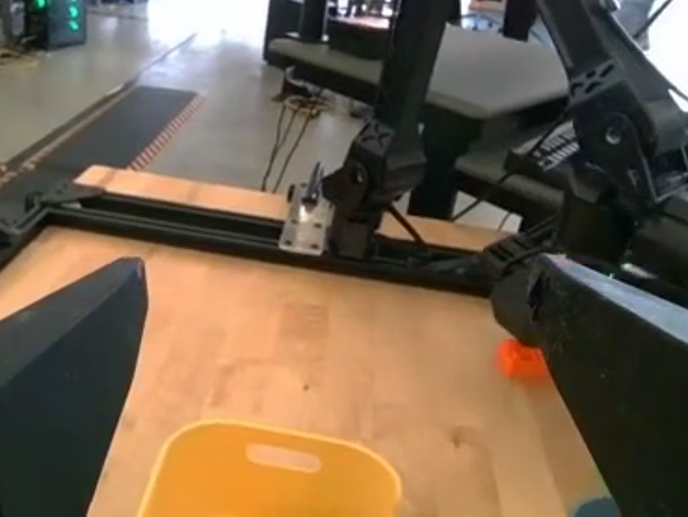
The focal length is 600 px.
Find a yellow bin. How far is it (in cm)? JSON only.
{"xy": [240, 469], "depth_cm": 38.4}
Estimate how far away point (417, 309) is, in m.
0.647
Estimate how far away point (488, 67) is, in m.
1.101
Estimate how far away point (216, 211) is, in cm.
76.6
